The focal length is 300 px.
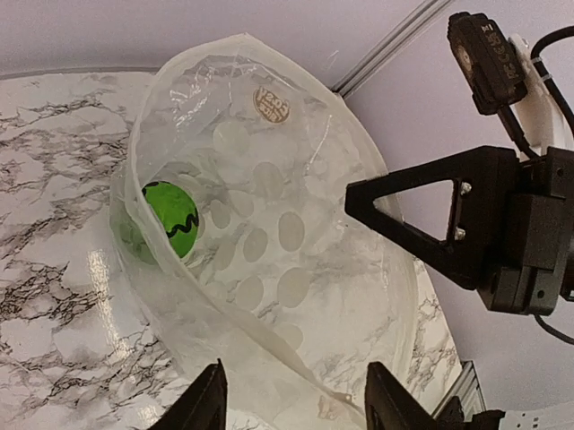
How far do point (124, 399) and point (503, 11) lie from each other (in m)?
0.827

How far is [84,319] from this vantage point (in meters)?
0.237

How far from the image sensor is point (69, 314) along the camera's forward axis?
229 mm

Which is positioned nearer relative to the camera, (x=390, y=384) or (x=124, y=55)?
(x=390, y=384)

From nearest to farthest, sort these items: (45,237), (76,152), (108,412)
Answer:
(108,412), (45,237), (76,152)

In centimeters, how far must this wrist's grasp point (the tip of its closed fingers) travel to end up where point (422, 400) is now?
49.4

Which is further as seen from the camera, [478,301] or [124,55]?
[478,301]

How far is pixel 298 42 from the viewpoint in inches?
19.90

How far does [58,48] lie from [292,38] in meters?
0.398

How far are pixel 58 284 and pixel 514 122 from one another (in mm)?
377

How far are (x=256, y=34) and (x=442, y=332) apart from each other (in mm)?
672

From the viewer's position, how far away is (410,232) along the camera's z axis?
0.456 feet

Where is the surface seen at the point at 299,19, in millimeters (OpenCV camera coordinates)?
(12, -354, 451)

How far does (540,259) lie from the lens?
8.4 cm

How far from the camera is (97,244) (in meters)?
0.273

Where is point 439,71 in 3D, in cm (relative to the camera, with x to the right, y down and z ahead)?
(30.5, -31.2, 52.8)

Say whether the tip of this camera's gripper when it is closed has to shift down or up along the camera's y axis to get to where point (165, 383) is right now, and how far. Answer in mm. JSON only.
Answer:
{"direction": "down", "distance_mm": 110}

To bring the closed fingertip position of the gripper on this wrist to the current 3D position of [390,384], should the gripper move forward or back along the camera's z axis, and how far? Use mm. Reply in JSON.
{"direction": "back", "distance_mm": 18}

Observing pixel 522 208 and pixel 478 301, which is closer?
pixel 522 208

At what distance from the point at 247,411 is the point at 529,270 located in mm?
308

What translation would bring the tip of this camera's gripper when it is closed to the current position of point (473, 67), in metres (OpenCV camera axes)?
(0.087, -0.128, 0.023)

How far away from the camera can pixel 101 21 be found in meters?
0.295

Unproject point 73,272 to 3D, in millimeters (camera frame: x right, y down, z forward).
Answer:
(-220, 52, 246)

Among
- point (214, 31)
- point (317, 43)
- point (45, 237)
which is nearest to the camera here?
point (45, 237)

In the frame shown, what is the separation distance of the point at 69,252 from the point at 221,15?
0.392 m

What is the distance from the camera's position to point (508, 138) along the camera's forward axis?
0.451m

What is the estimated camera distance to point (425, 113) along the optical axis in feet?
1.877
